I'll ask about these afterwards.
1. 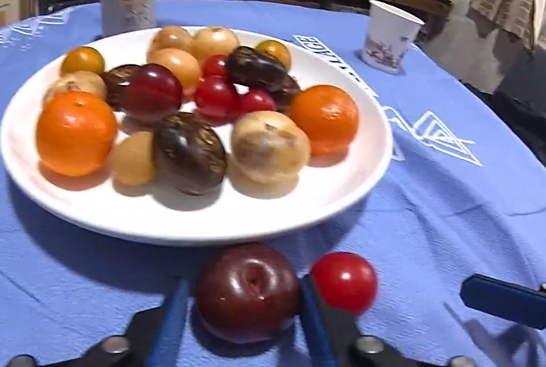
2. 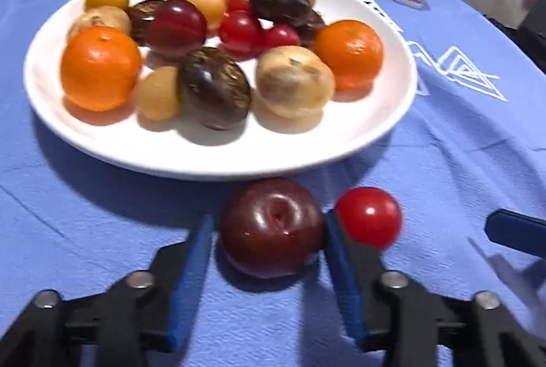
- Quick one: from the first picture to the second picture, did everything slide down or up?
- Up
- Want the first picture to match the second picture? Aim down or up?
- Down
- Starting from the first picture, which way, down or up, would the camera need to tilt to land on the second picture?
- Down
